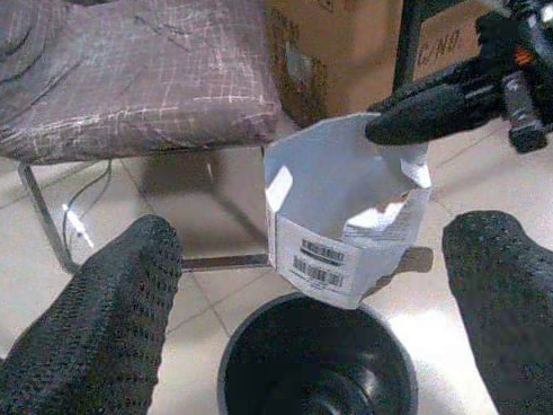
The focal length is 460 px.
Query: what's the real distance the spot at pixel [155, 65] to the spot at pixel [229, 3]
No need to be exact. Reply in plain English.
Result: Approximately 202 millimeters.
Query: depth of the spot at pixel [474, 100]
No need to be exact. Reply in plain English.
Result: Somewhere near 223 millimeters.
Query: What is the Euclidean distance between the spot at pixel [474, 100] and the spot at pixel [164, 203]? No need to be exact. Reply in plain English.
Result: Somewhere around 929 millimeters.
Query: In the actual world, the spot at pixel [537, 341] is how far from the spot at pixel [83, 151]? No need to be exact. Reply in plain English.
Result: ~698 millimeters
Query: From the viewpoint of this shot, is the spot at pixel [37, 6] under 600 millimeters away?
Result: no
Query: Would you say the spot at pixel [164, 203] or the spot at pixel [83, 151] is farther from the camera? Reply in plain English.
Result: It's the spot at pixel [164, 203].
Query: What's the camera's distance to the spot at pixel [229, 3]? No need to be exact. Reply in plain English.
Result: 822 millimeters or so.
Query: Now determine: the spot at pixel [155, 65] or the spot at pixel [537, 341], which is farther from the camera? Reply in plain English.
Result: That's the spot at pixel [155, 65].
